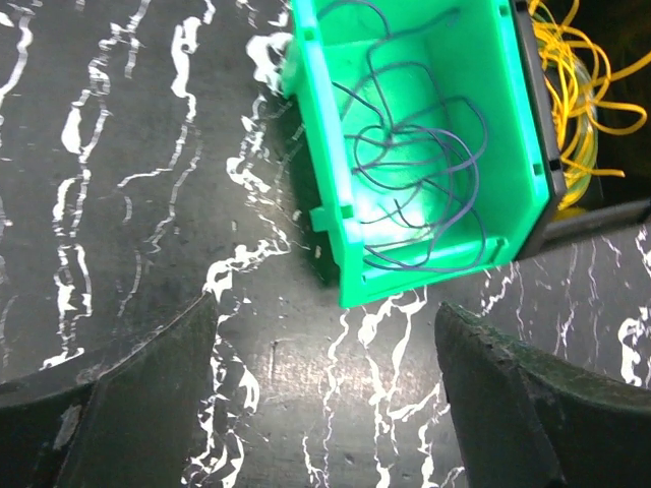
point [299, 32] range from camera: 215mm
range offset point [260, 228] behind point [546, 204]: 40mm
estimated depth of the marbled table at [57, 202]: 265mm
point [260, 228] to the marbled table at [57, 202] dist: 123mm
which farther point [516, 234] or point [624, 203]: point [624, 203]
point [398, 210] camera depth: 298mm
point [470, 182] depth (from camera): 292mm
